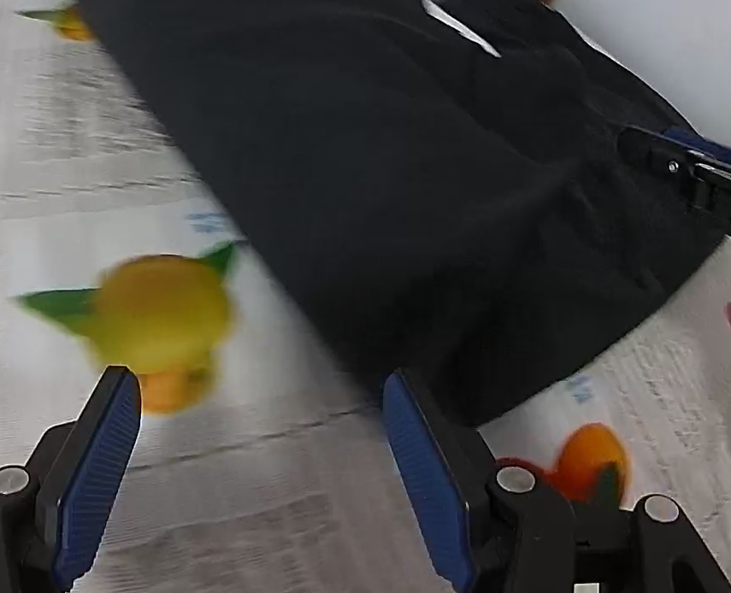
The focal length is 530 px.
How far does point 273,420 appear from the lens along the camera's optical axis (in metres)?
0.160

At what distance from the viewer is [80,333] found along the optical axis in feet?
0.499

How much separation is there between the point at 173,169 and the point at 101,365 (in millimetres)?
97

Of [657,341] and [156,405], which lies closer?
[156,405]

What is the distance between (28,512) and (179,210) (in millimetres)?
151

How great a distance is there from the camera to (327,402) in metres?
0.170

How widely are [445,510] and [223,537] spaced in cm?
8.0

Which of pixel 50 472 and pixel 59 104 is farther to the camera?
pixel 59 104

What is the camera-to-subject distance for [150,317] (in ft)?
0.542

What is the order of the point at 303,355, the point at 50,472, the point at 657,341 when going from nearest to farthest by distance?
the point at 50,472, the point at 303,355, the point at 657,341

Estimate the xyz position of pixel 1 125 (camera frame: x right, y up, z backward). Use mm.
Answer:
(-164, 77, -187)

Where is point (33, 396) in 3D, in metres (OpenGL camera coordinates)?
(-0.099, -0.033, -0.134)

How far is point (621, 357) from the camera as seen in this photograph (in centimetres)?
22.1

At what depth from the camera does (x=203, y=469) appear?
143 mm

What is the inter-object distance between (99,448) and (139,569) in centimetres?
6.2

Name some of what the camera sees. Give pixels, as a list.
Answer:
- large black garment [356,129]

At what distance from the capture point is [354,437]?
166 mm

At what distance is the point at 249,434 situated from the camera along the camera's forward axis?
15.4 centimetres
